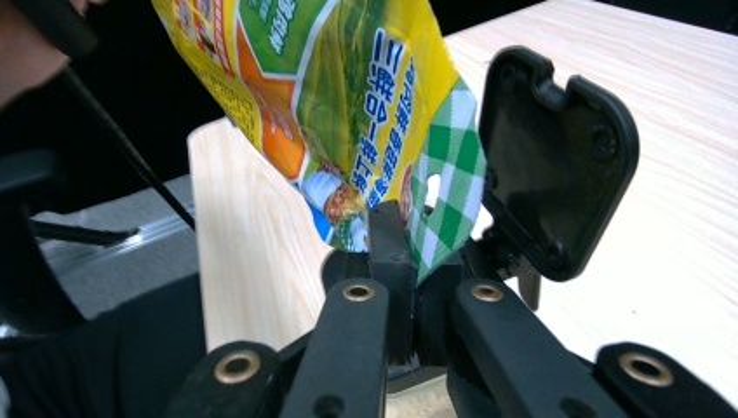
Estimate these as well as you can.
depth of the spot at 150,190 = 58.0 inches
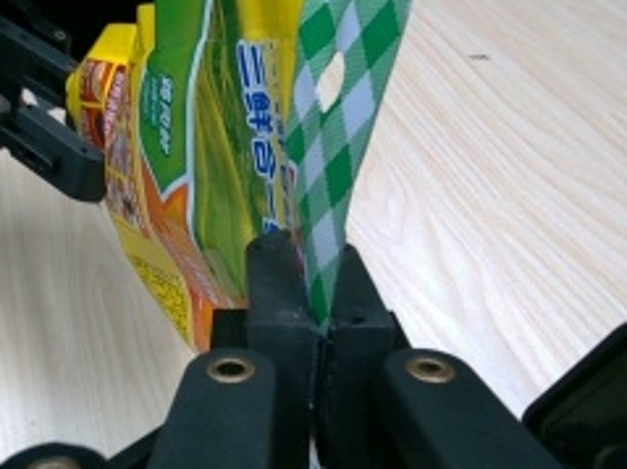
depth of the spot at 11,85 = 9.5 inches
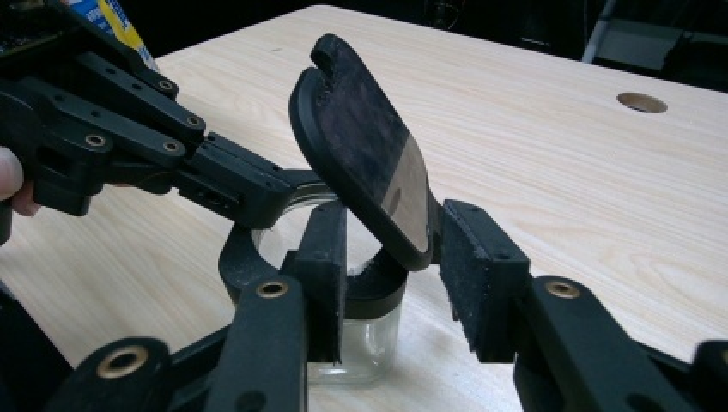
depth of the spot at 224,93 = 16.8 inches
